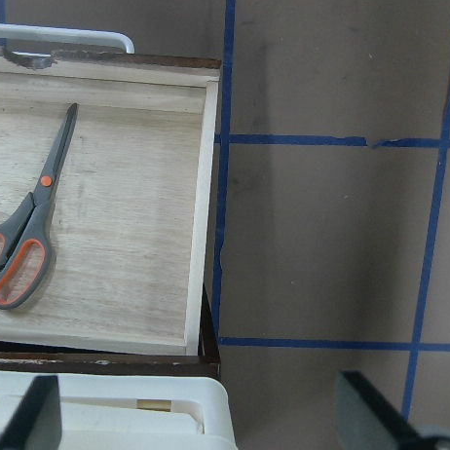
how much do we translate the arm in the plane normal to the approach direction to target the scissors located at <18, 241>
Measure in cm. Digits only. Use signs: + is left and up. 14.2, 1.3
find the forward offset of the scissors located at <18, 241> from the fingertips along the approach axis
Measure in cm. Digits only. 25.3
